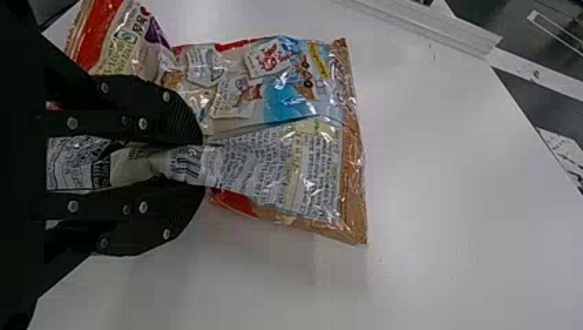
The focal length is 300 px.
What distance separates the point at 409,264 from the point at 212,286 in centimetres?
14.3

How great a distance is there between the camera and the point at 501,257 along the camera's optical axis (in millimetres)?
259

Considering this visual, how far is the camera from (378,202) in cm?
25.3

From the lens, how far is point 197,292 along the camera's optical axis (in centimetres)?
16.5

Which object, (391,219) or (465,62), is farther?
(465,62)

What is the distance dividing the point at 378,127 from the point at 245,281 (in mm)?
215

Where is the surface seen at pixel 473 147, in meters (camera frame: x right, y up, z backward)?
(0.214, 0.019, -0.358)

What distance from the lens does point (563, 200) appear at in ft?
1.145

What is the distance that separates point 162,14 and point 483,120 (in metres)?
0.424

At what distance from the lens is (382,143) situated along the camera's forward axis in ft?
0.997

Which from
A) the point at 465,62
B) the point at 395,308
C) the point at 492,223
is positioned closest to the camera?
the point at 395,308

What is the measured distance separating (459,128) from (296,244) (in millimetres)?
286

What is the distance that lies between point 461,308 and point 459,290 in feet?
0.045

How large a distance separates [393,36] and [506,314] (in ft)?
1.370

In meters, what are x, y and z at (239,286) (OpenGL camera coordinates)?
(-0.033, -0.072, -0.174)

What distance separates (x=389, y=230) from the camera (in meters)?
0.238

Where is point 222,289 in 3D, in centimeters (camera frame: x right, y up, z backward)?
(-4.2, -7.2, -17.0)

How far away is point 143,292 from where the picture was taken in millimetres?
156

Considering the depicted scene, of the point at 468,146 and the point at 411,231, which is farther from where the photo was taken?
the point at 468,146

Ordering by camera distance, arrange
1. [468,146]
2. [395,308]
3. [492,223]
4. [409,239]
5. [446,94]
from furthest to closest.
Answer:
[446,94] > [468,146] > [492,223] > [409,239] > [395,308]

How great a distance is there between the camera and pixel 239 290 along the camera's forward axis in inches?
6.81

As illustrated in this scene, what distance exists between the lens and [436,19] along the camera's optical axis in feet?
1.710

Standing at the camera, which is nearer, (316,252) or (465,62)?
(316,252)
